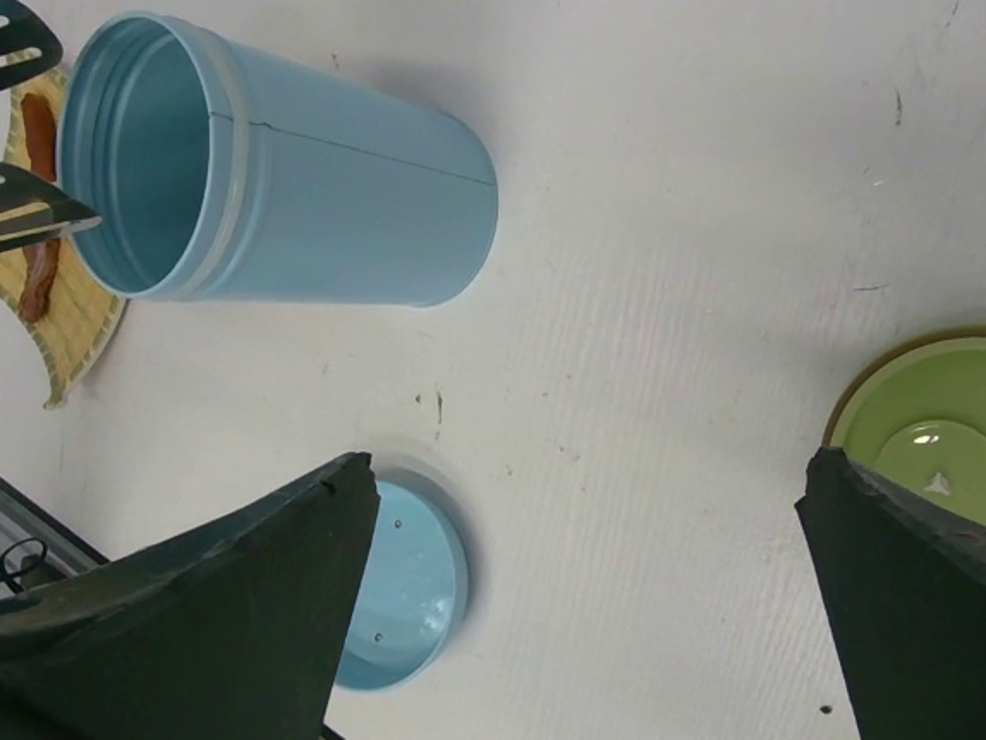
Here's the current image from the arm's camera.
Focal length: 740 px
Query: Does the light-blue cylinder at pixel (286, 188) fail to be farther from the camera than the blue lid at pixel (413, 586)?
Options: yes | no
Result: yes
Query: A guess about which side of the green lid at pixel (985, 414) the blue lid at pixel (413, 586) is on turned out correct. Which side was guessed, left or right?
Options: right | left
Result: left
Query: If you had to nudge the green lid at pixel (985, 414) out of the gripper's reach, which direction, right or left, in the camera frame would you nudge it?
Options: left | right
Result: right
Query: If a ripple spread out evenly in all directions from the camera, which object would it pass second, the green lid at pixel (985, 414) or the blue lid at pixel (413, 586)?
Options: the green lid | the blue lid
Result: the blue lid
